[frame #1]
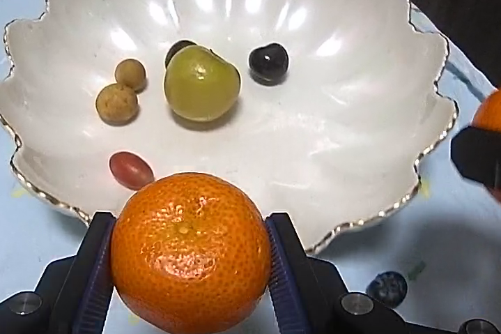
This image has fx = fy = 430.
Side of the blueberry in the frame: right.
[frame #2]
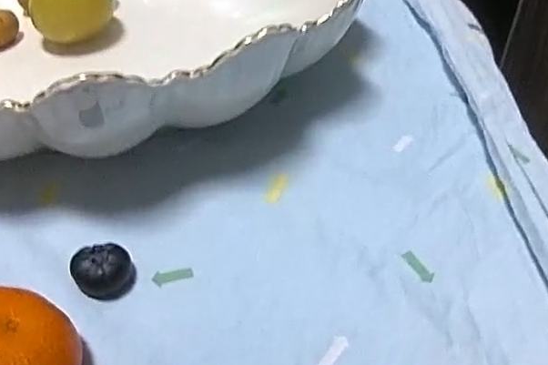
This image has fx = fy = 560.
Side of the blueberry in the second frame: left.
